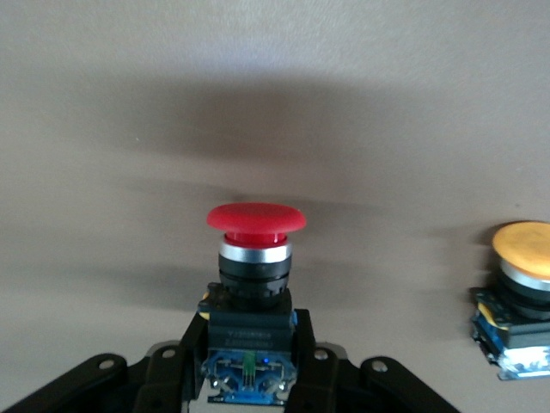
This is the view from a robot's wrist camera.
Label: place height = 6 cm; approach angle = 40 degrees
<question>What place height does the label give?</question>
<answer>6 cm</answer>
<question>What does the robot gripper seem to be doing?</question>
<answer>gripping a push-button switch</answer>
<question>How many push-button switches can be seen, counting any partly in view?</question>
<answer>two</answer>
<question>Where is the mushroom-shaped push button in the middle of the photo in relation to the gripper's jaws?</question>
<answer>between the jaws</answer>
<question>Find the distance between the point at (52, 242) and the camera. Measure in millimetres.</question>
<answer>172 millimeters</answer>
